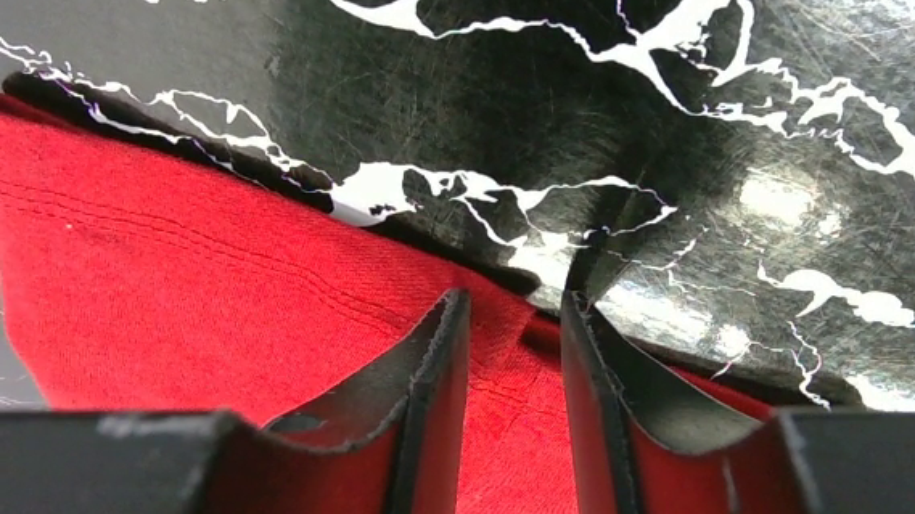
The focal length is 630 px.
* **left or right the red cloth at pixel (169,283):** Left.
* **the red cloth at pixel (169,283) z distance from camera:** 161 millimetres.
